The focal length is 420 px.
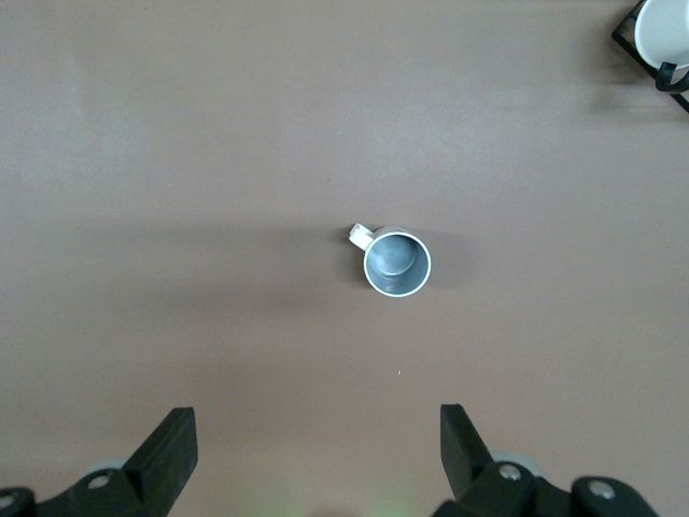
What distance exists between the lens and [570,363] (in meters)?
0.629

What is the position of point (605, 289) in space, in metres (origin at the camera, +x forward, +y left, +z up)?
(0.605, -0.378, -0.042)

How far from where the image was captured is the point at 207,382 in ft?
2.147

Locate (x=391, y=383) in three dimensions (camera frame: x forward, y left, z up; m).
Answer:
(0.645, -0.068, -0.192)

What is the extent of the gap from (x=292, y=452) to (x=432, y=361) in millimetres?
273

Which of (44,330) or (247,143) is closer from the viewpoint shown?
(247,143)

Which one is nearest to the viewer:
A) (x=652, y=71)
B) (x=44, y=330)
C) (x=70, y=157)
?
(x=652, y=71)

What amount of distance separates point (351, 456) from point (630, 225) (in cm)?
54.5

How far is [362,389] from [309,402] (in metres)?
0.086

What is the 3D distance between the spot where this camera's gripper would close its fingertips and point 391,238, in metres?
0.442

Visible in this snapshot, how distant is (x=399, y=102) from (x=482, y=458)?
20.60 inches

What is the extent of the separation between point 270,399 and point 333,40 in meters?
0.532

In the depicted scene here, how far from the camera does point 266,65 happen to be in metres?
0.559

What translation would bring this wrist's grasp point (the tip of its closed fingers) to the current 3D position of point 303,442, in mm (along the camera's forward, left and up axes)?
(506, 60, -234)

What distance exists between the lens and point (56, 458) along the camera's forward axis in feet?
2.263

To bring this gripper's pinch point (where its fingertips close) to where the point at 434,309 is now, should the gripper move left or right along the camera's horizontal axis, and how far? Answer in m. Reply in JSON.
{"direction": "right", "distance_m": 0.140}

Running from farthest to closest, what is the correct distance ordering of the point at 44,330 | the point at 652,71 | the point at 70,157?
the point at 44,330, the point at 70,157, the point at 652,71

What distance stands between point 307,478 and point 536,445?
374 mm

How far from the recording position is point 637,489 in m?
0.668

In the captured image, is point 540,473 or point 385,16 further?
point 540,473

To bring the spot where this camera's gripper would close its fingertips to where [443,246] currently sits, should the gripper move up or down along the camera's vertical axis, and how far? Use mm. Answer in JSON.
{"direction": "up", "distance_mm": 80}

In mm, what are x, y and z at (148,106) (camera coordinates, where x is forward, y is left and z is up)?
(574, 276, 214)

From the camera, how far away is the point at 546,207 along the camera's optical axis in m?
0.584

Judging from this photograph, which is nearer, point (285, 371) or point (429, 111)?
point (429, 111)

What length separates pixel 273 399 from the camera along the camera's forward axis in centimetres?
65.6

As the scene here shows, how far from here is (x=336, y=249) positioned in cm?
60.6

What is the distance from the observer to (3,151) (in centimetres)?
59.2
